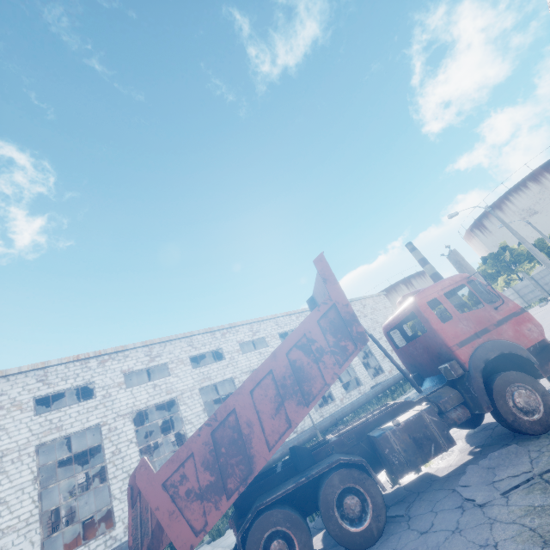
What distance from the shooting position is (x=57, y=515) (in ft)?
84.5

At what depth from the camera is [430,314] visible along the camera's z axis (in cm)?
686

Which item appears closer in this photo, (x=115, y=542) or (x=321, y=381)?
(x=321, y=381)

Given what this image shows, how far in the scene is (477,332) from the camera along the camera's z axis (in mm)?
6613

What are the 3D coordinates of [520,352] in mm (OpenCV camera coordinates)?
(5625, 1783, 6305)

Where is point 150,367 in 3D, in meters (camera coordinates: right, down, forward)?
(-8.78, 6.54, 19.45)

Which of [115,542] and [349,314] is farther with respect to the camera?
[115,542]

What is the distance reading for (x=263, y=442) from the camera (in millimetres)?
5691

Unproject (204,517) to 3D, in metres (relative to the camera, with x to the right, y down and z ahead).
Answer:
(-1.33, 4.59, 5.20)

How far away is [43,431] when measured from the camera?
48.4 ft

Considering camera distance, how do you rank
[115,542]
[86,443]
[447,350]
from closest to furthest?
[447,350] → [115,542] → [86,443]

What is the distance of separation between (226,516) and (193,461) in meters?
9.89

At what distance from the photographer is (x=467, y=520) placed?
4504 mm

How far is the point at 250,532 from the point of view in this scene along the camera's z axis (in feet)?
17.1

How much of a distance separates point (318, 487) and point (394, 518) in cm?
162

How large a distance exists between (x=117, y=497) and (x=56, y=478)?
17994 millimetres

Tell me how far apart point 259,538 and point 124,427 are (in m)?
15.0

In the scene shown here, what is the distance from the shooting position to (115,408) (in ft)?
55.5

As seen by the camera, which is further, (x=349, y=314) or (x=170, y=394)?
(x=170, y=394)

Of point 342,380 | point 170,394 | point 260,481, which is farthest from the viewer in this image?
point 342,380

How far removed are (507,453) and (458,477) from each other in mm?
1114

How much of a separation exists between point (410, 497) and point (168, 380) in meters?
17.1

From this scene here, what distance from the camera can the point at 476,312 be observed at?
6.83 m
